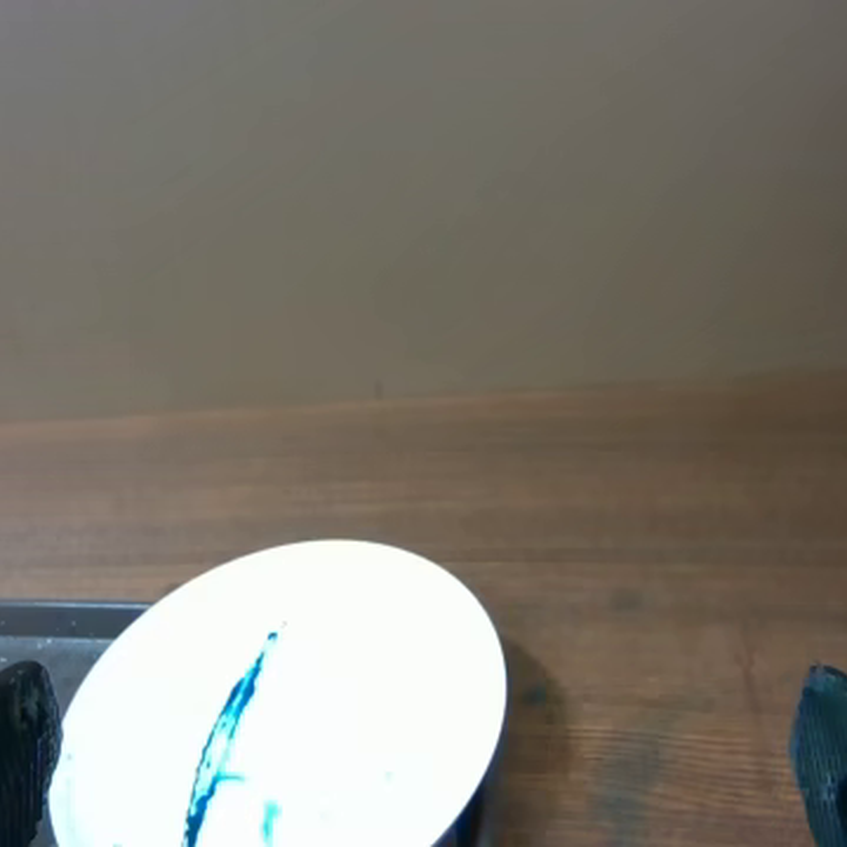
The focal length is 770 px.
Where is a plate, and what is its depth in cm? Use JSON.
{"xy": [288, 709], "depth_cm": 33.9}
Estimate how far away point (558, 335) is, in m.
0.608
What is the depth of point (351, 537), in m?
0.472
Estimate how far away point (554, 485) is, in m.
0.495
